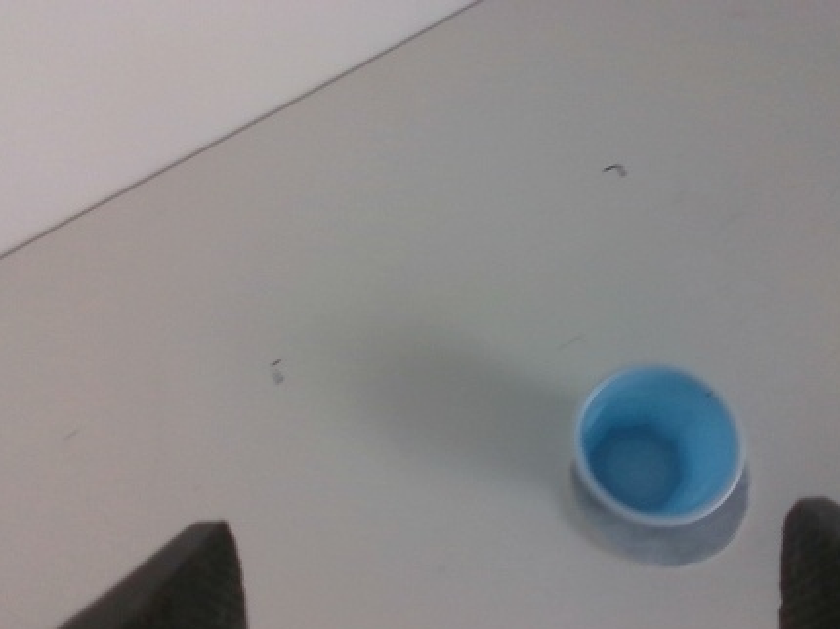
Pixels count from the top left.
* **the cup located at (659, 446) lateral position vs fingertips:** Right by 8.4 centimetres.
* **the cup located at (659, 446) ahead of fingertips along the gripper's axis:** 31.6 centimetres.
